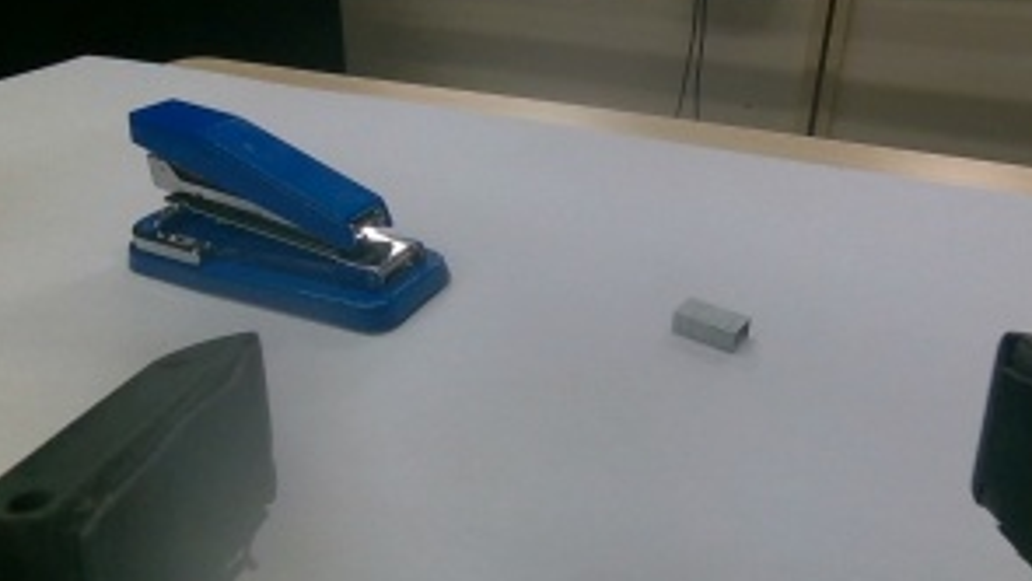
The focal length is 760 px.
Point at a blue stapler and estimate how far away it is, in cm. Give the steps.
Location: (267, 232)
Edges: (261, 302), (300, 153)
Size in the image = √((300 - 261)² + (302 - 153)²) = 154 px
Physical size ≈ 5.8 cm
Depth = focal length × physical size / size in the image = 760 × 5.8 / 154 = 28.6 cm
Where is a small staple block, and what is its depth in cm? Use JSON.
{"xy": [708, 323], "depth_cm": 26.0}
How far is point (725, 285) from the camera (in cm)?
29.5
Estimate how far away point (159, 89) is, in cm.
53.7
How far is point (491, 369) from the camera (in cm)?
25.2
